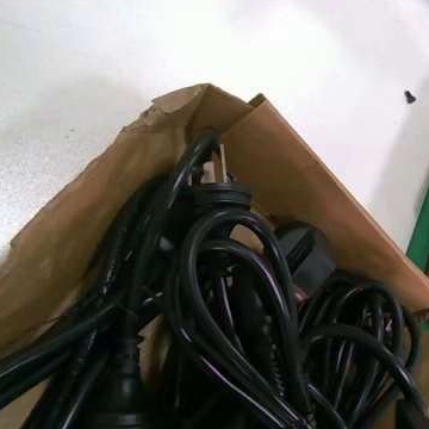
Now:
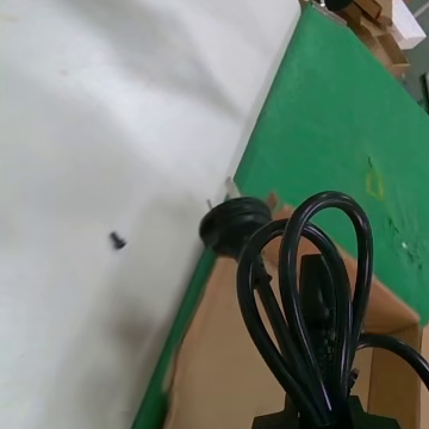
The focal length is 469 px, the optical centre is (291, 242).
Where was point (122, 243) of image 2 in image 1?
[412, 99]
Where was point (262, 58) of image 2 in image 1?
out of view
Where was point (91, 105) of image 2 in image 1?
out of view
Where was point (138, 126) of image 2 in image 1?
[415, 23]
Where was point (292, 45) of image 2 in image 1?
out of view
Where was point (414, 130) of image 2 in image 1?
out of view
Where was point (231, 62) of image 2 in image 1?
out of view
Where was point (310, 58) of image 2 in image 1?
out of view
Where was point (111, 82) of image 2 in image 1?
out of view
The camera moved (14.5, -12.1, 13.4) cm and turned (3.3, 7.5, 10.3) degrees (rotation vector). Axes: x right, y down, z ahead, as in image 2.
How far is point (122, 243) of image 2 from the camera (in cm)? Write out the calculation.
Match in image 1: (412, 99)
Lens distortion: small
Corrected for the turn = (412, 99) rotated by (-3.3, -7.5, -10.3) degrees = (323, 117)
Disparity in x = 323 - 122 = 201 px
Pixels from centre = 323 - 291 = 32 px
Depth = (focal length · move right - pixels from centre · move ahead) / disparity = (469 · 14.5 - 32 · 13.4) / 201 = (6800.5 - 428.8) / 201 = 6371.7 / 201 = 31.7 cm
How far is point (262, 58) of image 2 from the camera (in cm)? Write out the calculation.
Match in image 1: out of view, so can't triangulate
Depth ≈ 53.9 cm
